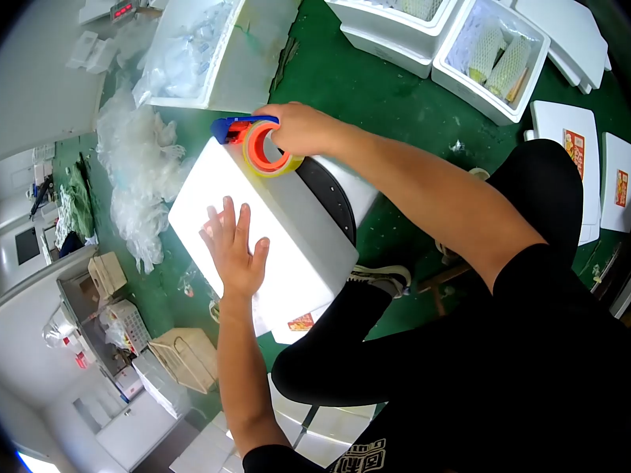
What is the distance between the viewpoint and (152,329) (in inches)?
81.80

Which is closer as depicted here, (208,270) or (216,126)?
(216,126)

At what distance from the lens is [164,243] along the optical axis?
4.229ft

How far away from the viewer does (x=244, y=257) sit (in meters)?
0.39

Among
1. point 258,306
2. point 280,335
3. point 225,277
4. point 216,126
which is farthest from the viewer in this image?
point 280,335

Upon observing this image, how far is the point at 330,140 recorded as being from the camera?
0.27 metres

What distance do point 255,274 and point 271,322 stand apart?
12.1 centimetres

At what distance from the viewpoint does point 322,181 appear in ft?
1.61

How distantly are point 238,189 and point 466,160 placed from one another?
0.62 m

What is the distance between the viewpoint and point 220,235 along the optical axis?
0.41m

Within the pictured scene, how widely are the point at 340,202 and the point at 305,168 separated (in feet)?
0.36

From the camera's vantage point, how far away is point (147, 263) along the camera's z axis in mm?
1248

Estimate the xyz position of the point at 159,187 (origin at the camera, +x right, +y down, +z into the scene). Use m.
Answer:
(-0.784, -0.242, 1.015)

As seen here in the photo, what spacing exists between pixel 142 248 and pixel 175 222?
3.581ft

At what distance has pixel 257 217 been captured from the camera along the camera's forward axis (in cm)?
38.4

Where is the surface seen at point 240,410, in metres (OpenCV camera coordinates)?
(-0.115, 0.263, 0.283)

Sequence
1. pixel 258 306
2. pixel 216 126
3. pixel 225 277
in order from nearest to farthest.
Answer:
pixel 216 126
pixel 225 277
pixel 258 306

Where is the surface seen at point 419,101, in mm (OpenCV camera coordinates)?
(308, -403, 595)

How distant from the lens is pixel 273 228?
37.4cm

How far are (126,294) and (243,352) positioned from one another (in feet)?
8.23

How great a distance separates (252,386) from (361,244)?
0.59 meters

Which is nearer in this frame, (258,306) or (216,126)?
(216,126)

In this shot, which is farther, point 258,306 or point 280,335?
point 280,335
